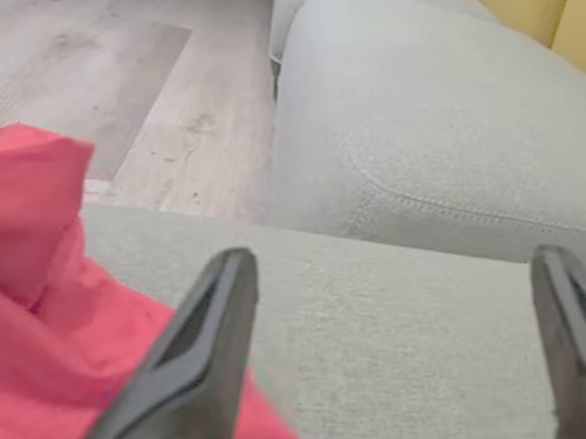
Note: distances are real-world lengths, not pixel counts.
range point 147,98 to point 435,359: 56.8in
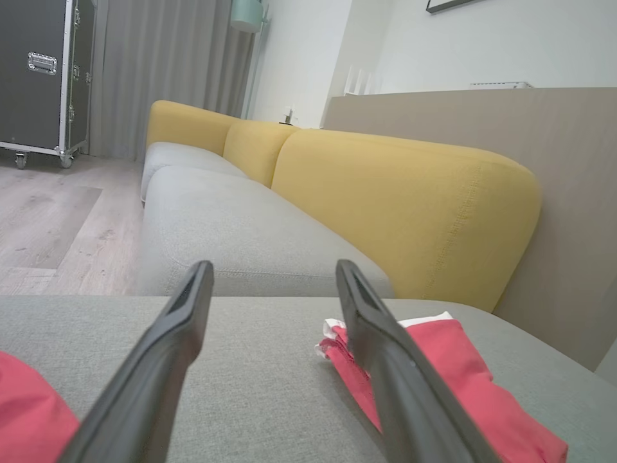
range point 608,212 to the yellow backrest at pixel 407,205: 16.9in
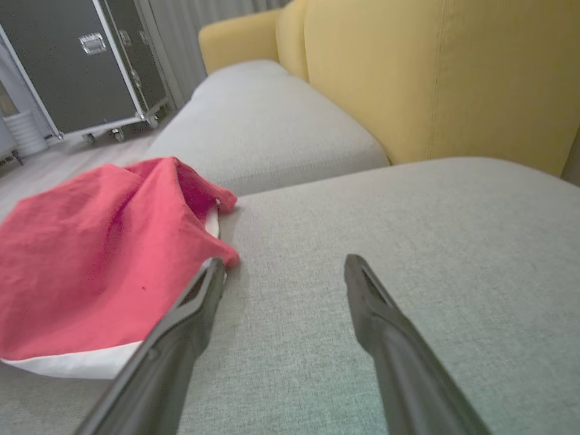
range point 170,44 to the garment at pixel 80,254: 139.1in
